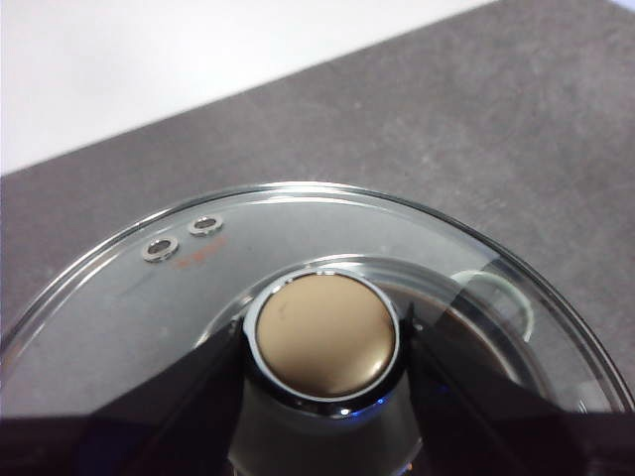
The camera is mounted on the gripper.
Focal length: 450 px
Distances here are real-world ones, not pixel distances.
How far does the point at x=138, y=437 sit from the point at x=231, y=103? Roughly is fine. 27 inches.
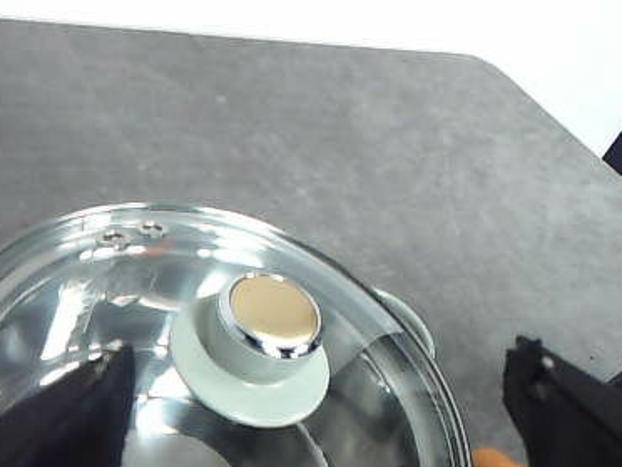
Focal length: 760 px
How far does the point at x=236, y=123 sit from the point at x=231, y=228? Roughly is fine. 15 inches.
